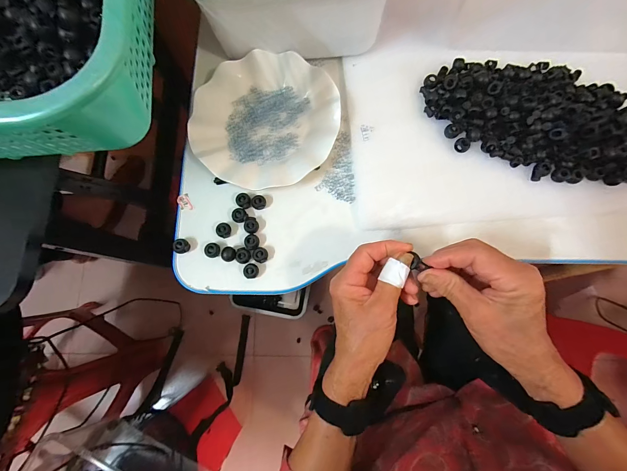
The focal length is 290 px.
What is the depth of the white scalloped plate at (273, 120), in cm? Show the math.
Edges: (189, 119), (341, 119)
Actual span: about 19.4 cm
Span in the image = 341 - 189 = 152 px
Distance = focal length * actual span / span in the image = 290 * 19.4 / 152 = 37.0 cm
